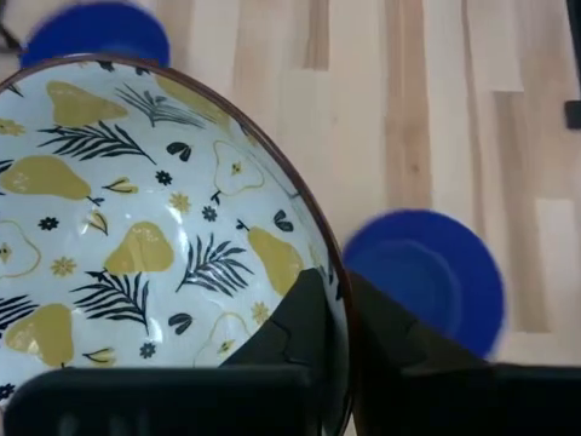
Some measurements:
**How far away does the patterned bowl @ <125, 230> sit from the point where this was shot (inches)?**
5.8 inches

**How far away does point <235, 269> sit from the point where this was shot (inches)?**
5.5 inches

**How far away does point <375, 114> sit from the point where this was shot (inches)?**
14.1 inches

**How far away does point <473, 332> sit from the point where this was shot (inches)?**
11.0 inches

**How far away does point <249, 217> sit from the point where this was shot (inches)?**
5.0 inches

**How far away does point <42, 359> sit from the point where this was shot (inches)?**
5.7 inches

